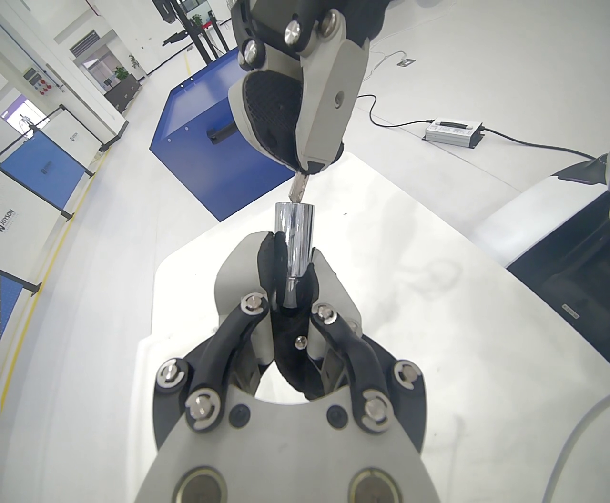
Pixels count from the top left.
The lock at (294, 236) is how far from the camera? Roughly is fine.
11 centimeters.
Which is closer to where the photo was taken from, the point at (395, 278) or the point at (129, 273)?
The point at (395, 278).
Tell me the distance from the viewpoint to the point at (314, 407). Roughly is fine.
6 centimeters.
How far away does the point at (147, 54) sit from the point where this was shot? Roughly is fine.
510 centimeters.
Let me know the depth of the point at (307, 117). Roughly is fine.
9 centimeters.
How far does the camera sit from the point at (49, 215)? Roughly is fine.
310 centimeters.
